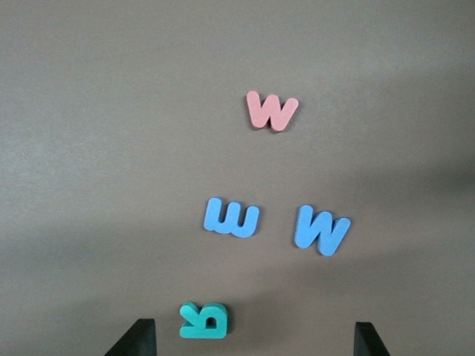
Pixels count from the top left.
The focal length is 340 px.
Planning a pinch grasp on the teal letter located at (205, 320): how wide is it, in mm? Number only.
34
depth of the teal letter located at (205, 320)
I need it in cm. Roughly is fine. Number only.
25
